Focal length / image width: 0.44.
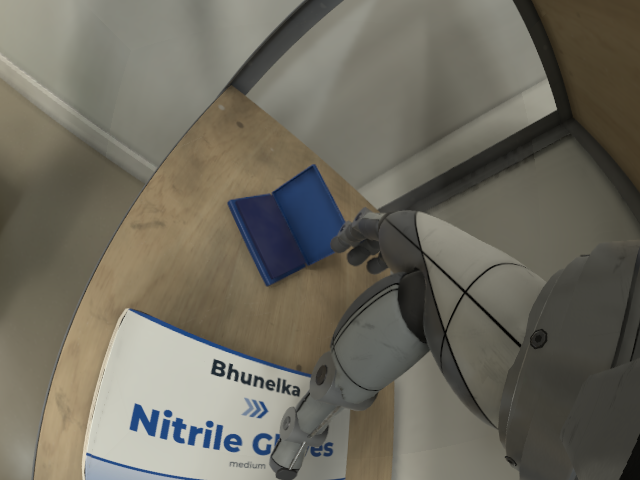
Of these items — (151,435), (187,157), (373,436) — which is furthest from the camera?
(373,436)

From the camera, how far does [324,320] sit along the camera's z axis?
0.36 m

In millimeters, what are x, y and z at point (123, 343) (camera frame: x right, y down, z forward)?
(-116, 61, 129)

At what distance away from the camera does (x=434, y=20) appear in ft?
1.38

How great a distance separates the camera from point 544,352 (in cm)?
3.7

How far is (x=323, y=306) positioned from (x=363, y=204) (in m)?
0.28

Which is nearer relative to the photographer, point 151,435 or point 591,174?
point 151,435

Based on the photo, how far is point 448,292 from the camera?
6.8 cm

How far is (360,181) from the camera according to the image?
2.593 feet

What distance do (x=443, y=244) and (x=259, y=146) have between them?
0.38 m

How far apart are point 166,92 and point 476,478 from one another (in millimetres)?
1001

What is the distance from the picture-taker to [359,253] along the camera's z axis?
225 millimetres

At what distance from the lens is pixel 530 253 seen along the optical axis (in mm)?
354

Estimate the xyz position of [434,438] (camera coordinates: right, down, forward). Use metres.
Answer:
(0.168, 0.292, 0.316)

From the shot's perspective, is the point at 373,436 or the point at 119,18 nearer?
the point at 373,436

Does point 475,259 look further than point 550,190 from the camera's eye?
No

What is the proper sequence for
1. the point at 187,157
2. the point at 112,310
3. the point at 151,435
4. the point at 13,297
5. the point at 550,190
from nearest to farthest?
the point at 151,435 → the point at 112,310 → the point at 187,157 → the point at 550,190 → the point at 13,297

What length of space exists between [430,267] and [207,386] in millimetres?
157

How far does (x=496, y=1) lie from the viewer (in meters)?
0.35

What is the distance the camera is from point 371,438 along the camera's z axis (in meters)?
0.32

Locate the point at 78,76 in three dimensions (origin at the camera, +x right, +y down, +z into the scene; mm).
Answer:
(-721, -488, 509)

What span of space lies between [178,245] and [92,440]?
0.634 feet

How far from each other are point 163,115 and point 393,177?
2.173 ft
